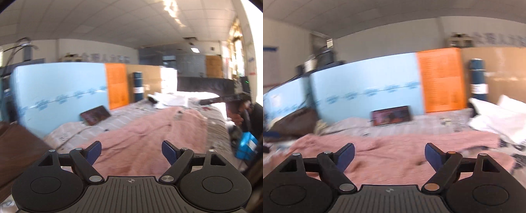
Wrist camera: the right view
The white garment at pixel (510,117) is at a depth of 30.6 cm.
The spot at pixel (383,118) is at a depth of 57.0 cm.
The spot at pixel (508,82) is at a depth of 51.5 cm.
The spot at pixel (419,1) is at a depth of 261.1 cm.
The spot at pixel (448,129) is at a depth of 39.1 cm.
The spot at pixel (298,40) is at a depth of 256.9 cm.
